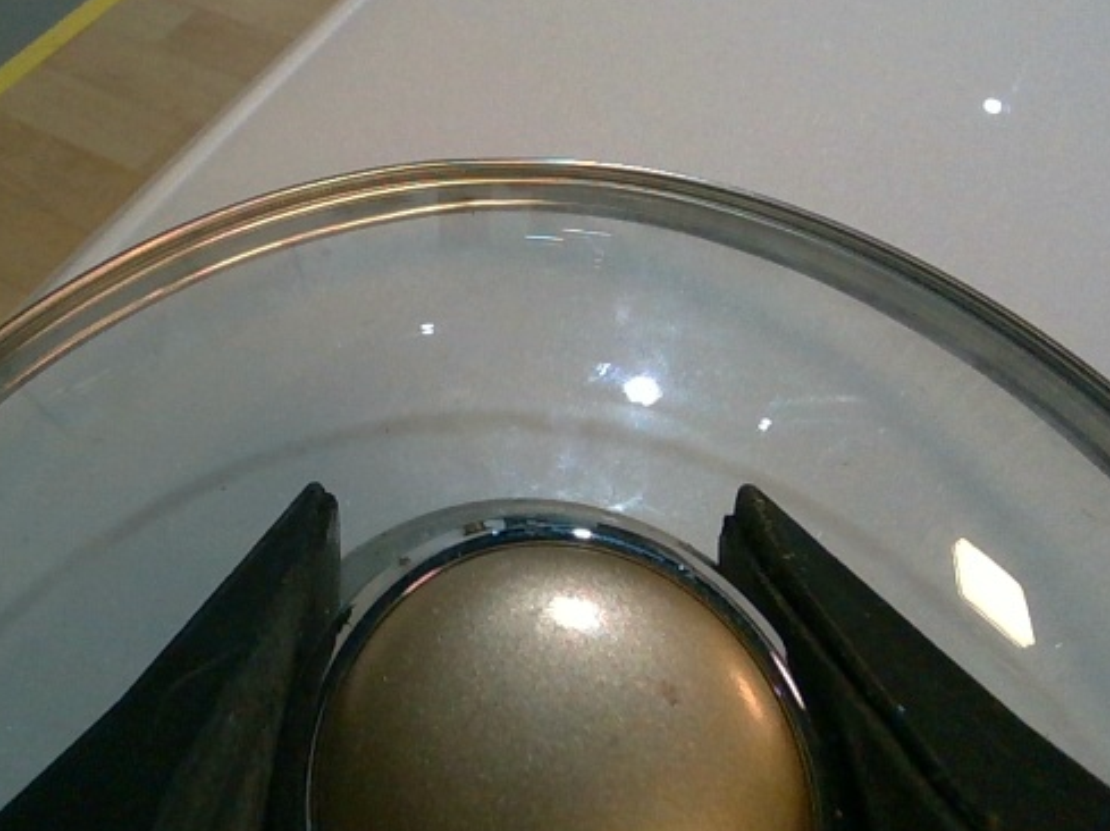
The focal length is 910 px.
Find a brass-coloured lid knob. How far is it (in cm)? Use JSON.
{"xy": [550, 698], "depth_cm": 7.4}
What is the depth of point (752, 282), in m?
0.174
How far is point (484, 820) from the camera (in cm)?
6.9
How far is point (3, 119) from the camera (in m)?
1.448
